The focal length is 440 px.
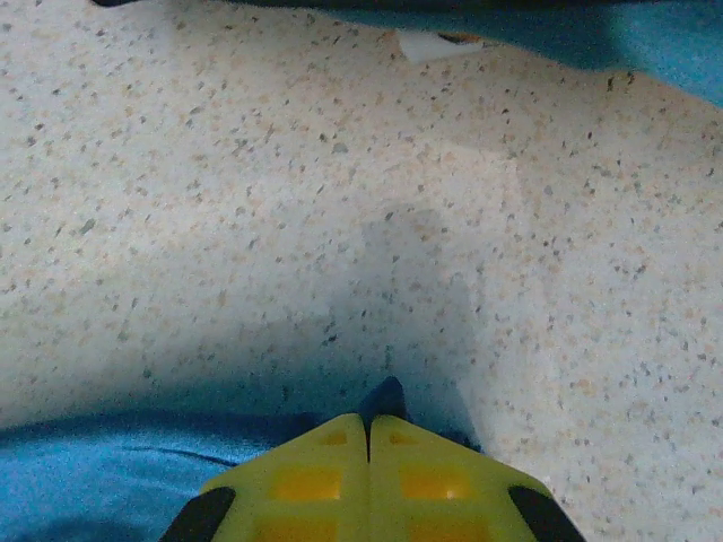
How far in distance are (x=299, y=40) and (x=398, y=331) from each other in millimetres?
110

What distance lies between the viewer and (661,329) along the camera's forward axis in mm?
154

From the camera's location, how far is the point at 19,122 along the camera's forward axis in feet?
0.54

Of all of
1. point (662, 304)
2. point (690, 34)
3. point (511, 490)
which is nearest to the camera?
point (511, 490)

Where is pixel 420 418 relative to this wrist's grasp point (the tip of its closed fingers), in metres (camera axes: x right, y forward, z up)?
(0.020, 0.071, -0.018)

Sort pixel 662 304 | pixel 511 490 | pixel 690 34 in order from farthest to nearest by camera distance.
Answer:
1. pixel 662 304
2. pixel 690 34
3. pixel 511 490

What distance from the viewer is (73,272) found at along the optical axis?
0.17 m

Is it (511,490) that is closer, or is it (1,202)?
(511,490)

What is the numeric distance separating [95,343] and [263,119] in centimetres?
10.9

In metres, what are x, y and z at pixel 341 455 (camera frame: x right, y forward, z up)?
(-0.004, 0.073, -0.030)

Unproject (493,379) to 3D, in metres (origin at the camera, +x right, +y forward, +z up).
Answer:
(0.047, 0.160, -0.038)

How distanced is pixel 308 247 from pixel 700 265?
0.450ft

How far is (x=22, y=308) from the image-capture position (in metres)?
0.17

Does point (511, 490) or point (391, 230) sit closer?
point (511, 490)

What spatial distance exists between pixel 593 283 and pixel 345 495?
0.419 feet

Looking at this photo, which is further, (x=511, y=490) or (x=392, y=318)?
(x=392, y=318)

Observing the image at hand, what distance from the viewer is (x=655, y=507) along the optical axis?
0.525 ft

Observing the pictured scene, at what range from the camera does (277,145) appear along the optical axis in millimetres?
159

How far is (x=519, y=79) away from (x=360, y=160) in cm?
6.1

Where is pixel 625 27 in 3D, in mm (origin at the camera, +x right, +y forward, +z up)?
(56, 94, 53)

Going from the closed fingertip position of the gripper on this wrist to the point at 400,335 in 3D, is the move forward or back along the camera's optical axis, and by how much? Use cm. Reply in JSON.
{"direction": "forward", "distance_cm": 6.9}

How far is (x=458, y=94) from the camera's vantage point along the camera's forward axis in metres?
0.15

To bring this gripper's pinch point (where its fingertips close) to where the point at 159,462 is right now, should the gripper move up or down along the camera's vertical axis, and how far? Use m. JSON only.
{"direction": "down", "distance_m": 0.035}

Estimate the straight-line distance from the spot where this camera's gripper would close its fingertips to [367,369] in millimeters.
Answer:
71

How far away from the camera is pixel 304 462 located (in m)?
0.07

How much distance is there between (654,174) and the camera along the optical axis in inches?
5.91

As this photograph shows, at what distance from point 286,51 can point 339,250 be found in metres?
0.07
